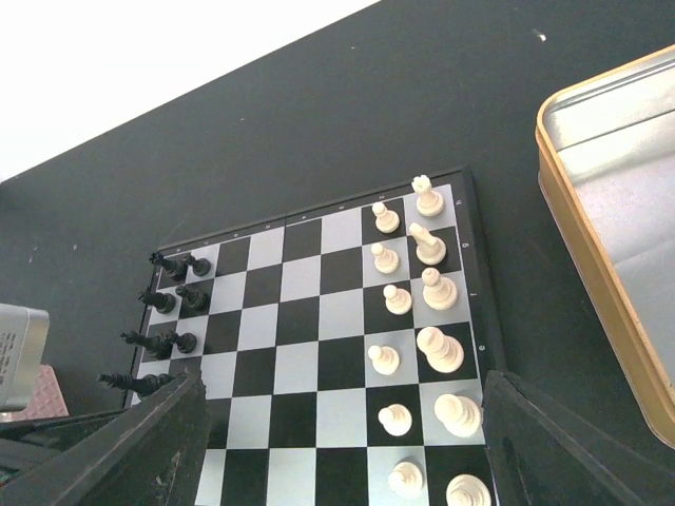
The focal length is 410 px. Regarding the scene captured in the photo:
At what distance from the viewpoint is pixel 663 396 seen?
154 mm

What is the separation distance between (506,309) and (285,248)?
0.160 meters

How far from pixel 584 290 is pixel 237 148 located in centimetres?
33.5

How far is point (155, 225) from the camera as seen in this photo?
42.7 centimetres

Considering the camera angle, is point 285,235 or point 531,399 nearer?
point 531,399

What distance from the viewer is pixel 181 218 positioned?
1.348 ft

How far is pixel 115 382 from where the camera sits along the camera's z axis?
0.914 feet

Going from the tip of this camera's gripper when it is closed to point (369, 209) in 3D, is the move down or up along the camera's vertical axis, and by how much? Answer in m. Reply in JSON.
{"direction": "up", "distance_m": 0.065}

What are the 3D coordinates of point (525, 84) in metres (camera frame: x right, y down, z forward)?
(0.142, -0.125, 0.302)

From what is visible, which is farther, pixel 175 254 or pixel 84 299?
pixel 84 299

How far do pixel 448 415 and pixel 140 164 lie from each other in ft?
1.491

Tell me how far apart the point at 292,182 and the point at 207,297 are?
0.122 m

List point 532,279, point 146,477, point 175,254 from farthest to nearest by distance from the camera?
point 175,254 > point 532,279 > point 146,477

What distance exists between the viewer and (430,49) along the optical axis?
364 millimetres

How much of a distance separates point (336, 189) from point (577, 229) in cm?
18.2

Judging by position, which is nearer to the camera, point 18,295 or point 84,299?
point 84,299

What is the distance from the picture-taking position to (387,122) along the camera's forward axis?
34.5 centimetres

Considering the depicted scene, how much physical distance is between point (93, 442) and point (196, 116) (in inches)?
19.18

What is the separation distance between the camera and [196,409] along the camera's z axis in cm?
8.9

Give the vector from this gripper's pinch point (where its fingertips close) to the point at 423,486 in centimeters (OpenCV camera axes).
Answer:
(4.2, 8.2, 10.8)

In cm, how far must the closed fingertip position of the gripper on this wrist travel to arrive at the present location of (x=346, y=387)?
15.5

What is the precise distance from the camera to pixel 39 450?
0.169 metres

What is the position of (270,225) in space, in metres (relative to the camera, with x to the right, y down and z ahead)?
(-0.050, -0.023, 0.331)

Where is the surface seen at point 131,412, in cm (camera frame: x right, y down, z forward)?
(-3.6, 2.8, 7.2)

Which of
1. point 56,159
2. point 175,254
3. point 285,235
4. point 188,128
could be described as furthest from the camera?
point 56,159

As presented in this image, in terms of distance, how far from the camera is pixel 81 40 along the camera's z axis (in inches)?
19.60

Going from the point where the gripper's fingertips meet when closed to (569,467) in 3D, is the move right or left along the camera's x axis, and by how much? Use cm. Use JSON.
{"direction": "right", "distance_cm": 3.3}
